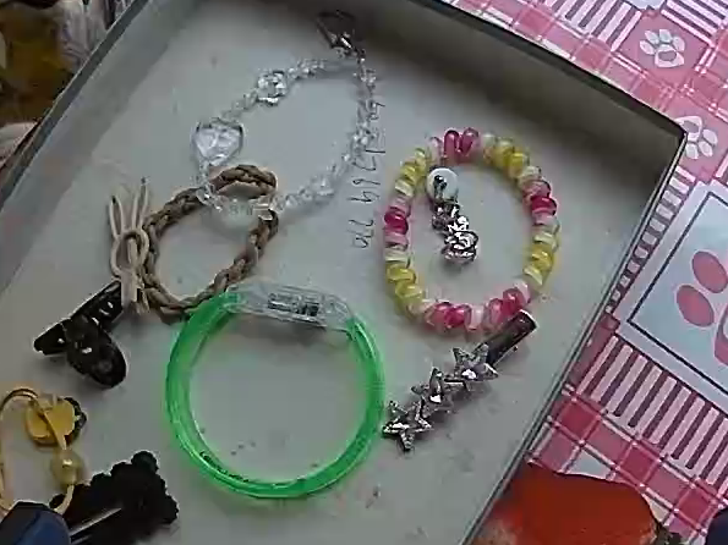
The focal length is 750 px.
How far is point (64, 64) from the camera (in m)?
0.822
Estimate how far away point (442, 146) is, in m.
0.275
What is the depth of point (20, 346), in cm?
28.4
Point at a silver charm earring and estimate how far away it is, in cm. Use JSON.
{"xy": [442, 187], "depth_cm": 27.4}
